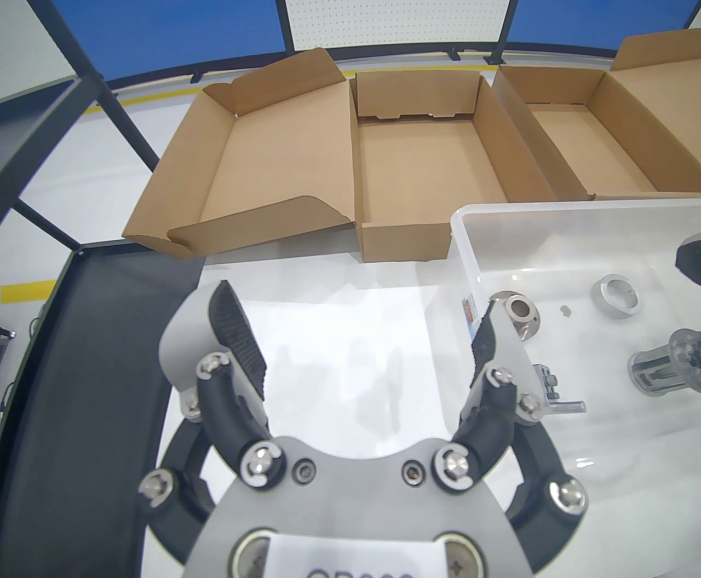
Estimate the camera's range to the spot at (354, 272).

304 millimetres

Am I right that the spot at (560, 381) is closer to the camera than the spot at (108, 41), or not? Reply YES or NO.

YES

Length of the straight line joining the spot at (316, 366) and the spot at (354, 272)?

114 millimetres

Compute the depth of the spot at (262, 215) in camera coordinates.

243 millimetres

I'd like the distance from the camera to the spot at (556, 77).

418 millimetres

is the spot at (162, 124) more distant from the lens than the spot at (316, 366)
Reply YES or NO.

YES

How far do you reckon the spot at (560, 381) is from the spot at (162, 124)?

1541 millimetres

